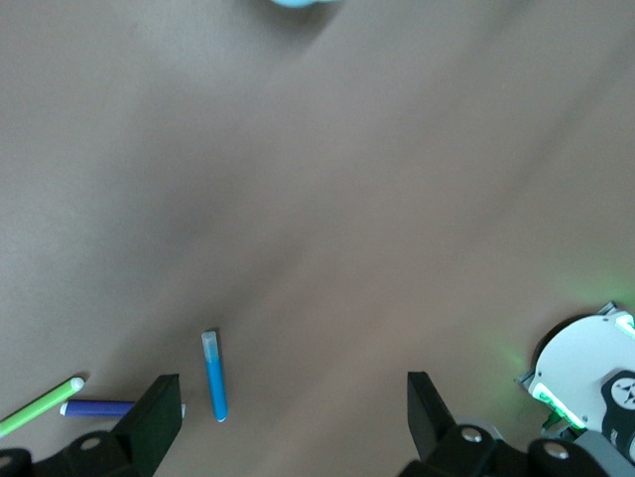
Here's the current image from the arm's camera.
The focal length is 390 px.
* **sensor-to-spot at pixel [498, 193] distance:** 44.2 centimeters
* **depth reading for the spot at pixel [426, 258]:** 45.9 centimeters
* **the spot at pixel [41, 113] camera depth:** 31.1 centimeters
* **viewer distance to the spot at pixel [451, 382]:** 56.8 centimeters
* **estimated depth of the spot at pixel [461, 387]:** 57.8 centimeters
